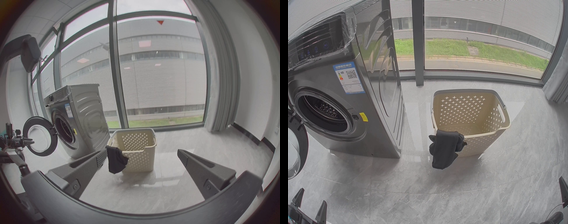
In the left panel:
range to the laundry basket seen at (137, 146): 764 millimetres
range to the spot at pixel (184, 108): 1147 millimetres
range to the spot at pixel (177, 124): 1247 millimetres
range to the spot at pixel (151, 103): 1164 millimetres
